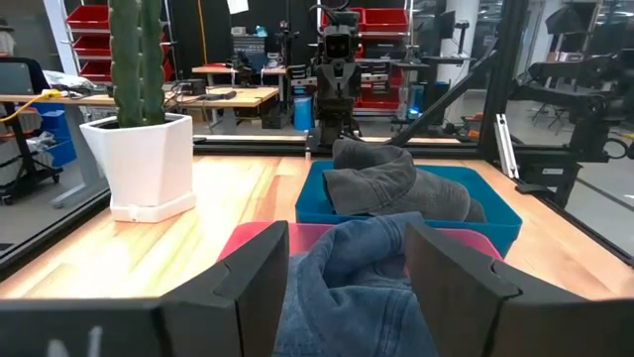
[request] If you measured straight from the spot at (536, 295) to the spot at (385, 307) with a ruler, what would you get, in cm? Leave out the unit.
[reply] 15.9
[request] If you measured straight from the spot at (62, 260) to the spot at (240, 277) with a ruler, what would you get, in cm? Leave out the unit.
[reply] 40.2
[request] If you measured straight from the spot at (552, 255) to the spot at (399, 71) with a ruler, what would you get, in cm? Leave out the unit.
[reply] 344.0
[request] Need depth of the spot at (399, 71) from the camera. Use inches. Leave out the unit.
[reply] 138.7
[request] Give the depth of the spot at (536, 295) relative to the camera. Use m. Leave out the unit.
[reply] 0.059
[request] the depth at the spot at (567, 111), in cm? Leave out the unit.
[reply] 76.9
